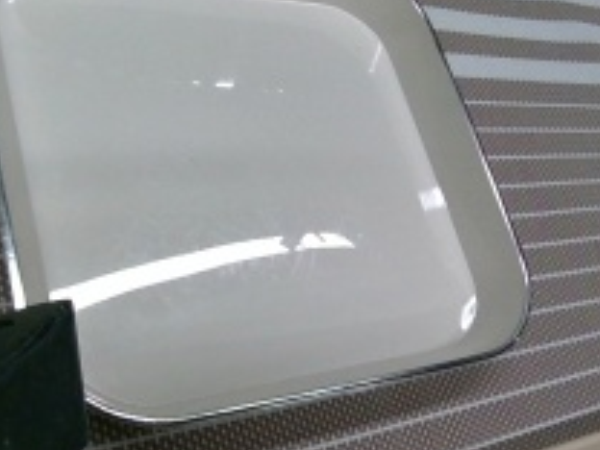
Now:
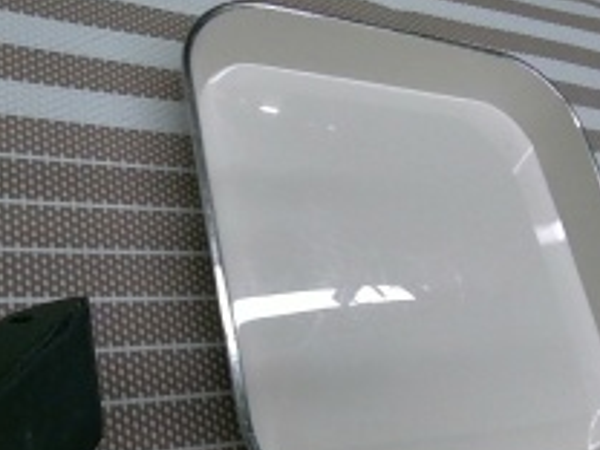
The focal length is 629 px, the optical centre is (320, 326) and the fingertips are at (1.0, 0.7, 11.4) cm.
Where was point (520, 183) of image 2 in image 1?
[377, 84]
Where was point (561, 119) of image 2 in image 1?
[414, 24]
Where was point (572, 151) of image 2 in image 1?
[427, 56]
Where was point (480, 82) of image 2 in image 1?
out of view
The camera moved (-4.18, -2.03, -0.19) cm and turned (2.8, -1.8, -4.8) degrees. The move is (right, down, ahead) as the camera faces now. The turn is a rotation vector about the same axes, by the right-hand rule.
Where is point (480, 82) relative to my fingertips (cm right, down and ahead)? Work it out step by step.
Match in image 1: out of view, so can't triangulate
Estimated depth: about 22.7 cm
Right of the camera = (x - centre x) * depth / focal length = (480 - 320) * 22.7 / 629 = 5.8 cm
Down from the camera = (y - centre y) * depth / focal length = (82 - 326) * 22.7 / 629 = -8.8 cm
From the fingertips = (right, down, depth) - fingertips = (5.8, -8.8, 22.7) - (1.0, 0.7, 11.4) = (4.8, -9.5, 11.3) cm
Between the fingers? no
